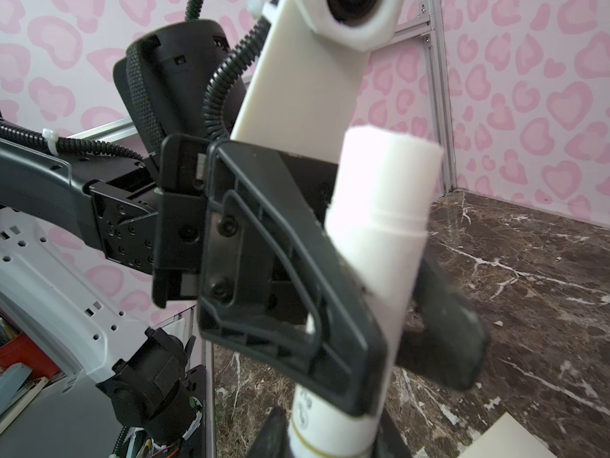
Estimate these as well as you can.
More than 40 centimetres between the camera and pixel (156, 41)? No
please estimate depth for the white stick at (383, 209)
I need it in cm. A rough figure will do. 6 centimetres
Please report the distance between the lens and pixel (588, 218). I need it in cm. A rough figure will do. 51 centimetres
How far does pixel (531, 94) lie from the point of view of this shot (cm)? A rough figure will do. 54 centimetres
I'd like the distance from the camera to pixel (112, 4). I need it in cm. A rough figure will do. 53 centimetres
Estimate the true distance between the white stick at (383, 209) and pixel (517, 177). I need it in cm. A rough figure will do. 74 centimetres
